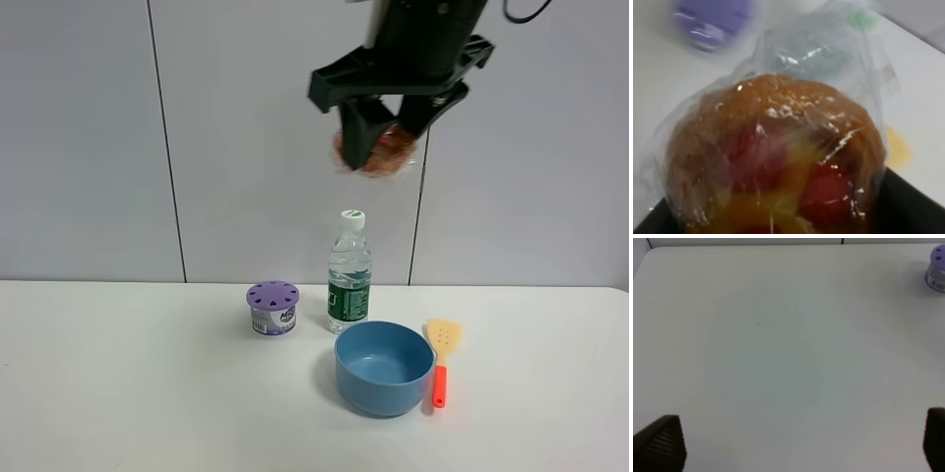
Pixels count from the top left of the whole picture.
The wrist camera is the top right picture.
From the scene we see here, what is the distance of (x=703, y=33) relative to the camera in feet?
1.34

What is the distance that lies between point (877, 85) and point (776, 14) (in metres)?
0.14

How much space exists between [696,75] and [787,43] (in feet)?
0.35

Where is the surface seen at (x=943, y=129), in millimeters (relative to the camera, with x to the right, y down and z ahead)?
(177, 14, 430)

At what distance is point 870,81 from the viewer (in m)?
0.42

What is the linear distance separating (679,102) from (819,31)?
173mm

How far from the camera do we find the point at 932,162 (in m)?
0.42

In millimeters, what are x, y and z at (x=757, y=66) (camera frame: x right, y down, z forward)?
(-35, -55, 409)

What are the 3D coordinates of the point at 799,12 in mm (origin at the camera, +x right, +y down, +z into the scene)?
(12, -120, 430)

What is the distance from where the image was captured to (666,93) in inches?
15.54

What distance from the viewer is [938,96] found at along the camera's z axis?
43.5 centimetres

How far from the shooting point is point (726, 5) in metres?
0.41

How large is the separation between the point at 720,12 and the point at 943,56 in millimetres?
265

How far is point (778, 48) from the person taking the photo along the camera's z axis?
0.41 metres

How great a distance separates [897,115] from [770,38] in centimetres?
16.7

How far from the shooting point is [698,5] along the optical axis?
1.350 ft

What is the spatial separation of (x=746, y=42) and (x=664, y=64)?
0.09m

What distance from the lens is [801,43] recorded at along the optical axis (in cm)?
41.8
